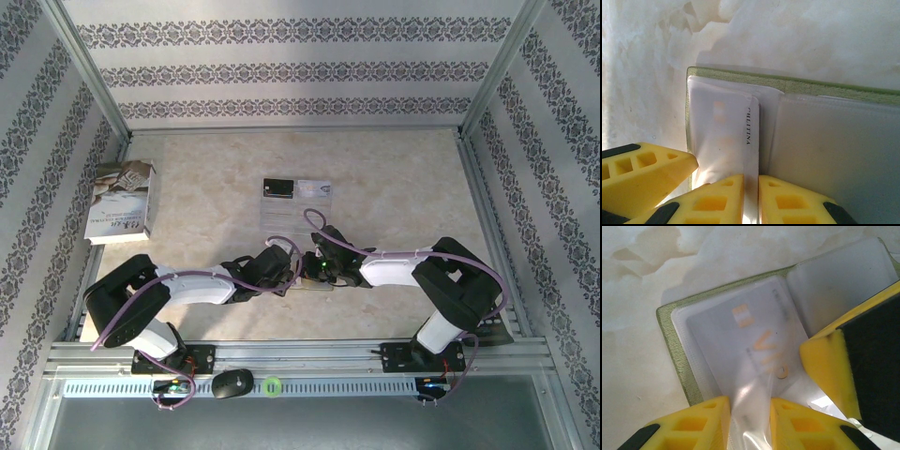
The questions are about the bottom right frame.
The direct distance between the white card at pixel column 741, row 342 and the card holder at pixel column 672, row 348 works out to 3.8 centimetres.
The direct distance between the surface at column 679, row 324 and the surface at column 813, row 307 works out to 7.7 centimetres.
The direct distance between the surface at column 730, row 374 and the surface at column 758, row 401 works out to 2.0 centimetres.
The direct distance between the surface at column 710, row 235 and the surface at column 767, row 326 works out to 6.8 centimetres.
